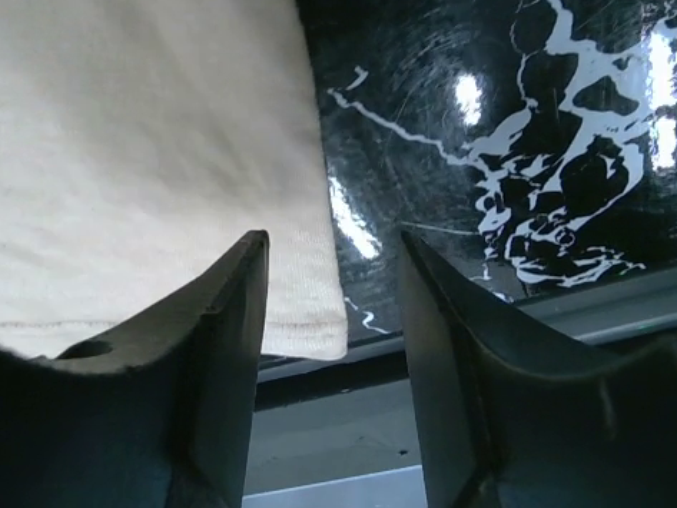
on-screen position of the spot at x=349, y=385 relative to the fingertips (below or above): below
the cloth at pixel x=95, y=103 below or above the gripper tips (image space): above
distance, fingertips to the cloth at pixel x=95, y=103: 68 mm
